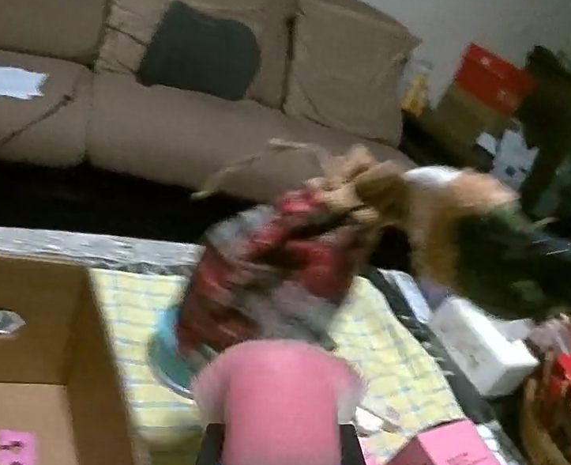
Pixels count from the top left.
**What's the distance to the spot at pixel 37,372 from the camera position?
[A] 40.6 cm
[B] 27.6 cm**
[A] 40.6 cm

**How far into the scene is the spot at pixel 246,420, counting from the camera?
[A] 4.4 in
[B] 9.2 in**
[A] 4.4 in

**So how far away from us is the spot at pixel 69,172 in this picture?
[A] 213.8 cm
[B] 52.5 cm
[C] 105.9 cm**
[C] 105.9 cm

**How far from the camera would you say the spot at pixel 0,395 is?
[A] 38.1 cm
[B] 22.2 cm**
[A] 38.1 cm

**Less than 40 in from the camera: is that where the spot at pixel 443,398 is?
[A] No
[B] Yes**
[B] Yes

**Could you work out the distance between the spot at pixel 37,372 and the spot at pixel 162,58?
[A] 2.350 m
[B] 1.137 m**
[B] 1.137 m

